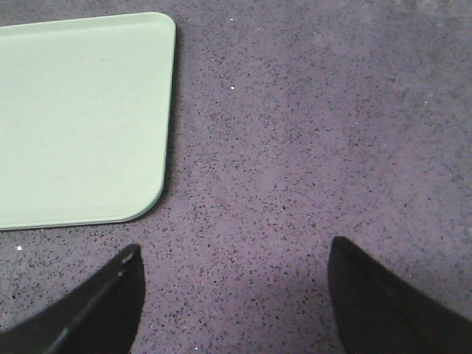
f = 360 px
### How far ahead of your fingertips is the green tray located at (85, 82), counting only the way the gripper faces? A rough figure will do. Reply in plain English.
30 cm.

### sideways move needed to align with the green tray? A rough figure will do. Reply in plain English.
About 16 cm left.

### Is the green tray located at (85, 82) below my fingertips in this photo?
No.

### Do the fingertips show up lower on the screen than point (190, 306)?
No.

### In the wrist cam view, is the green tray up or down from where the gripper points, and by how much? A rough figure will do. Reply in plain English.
2 cm up in the wrist view.

